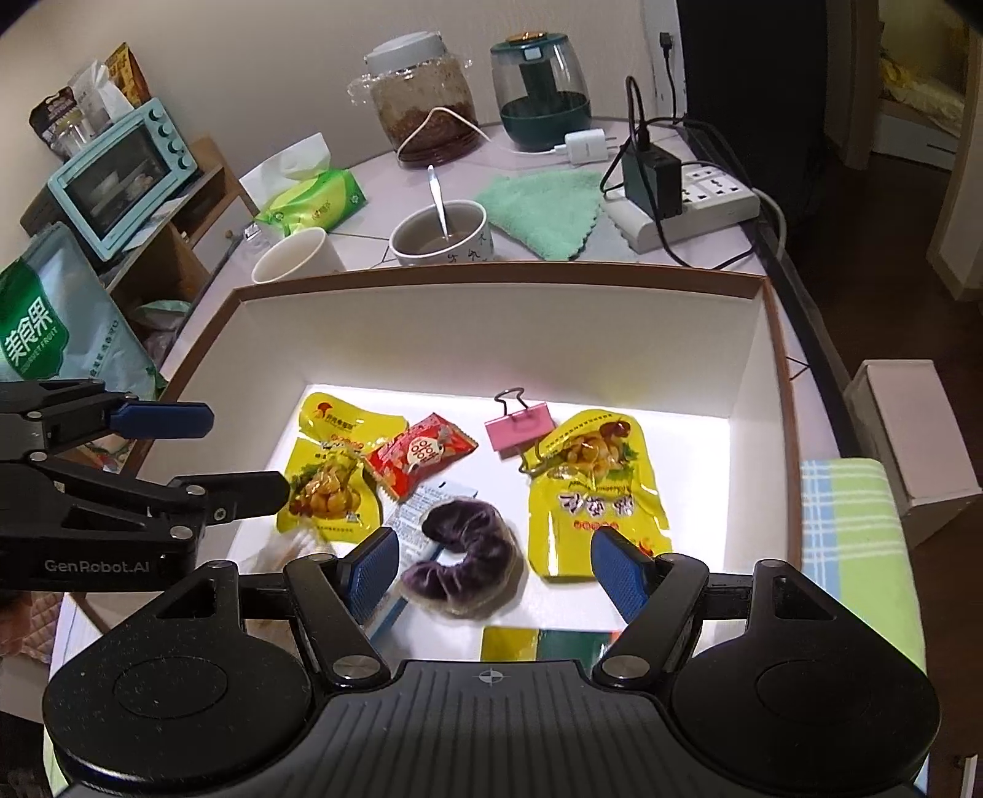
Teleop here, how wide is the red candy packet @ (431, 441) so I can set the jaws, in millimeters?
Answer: My estimate is 31 mm.
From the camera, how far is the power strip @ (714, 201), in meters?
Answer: It's roughly 0.353 m from the lens.
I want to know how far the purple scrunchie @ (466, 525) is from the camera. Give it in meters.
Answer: It's roughly 0.235 m from the lens.
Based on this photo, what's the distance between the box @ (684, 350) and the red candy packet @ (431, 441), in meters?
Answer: The distance is about 0.162 m.
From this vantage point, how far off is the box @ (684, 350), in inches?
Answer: 9.0 in or so.
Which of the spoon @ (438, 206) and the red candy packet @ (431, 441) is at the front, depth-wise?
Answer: It's the red candy packet.
